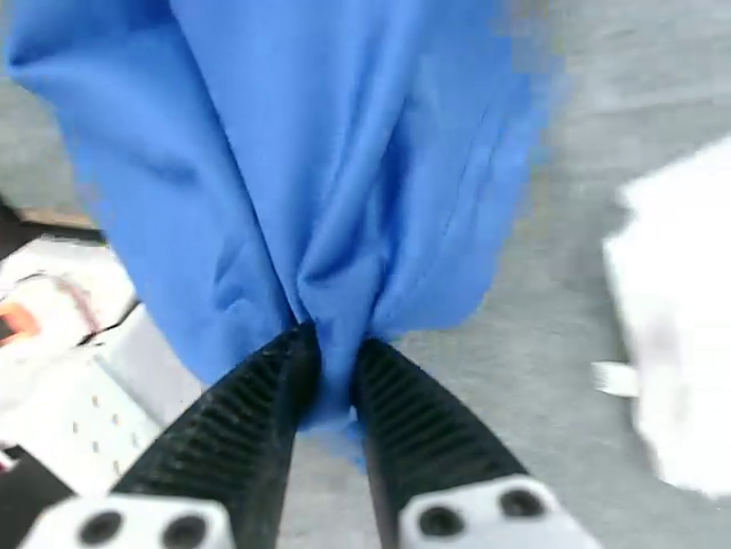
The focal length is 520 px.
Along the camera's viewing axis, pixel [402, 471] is 8.6 cm out.
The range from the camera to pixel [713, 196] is 17.6 cm.
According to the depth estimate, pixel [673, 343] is 20.1 cm from the camera.
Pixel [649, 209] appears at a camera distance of 18.2 cm.
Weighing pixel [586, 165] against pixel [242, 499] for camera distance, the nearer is pixel [242, 499].
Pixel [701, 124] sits 17.1 cm from the camera.
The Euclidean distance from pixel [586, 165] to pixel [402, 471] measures 13.9 cm.
